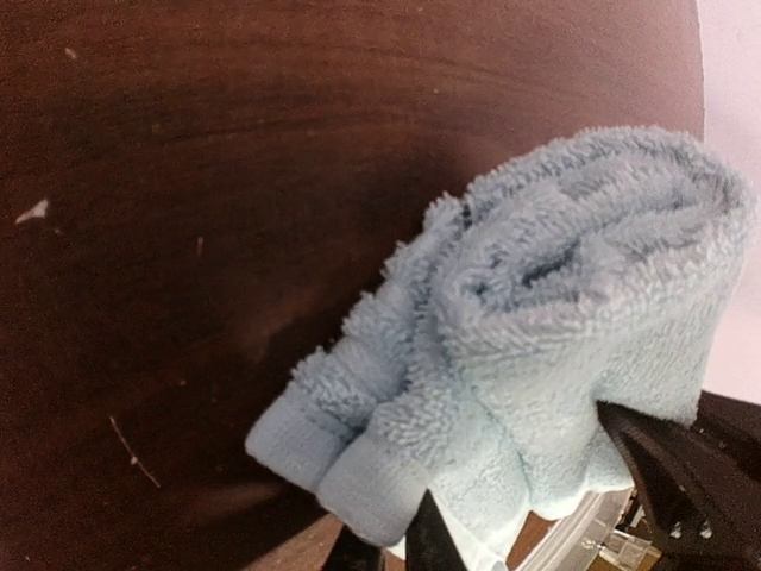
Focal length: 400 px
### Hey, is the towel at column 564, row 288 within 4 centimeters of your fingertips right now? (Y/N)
N

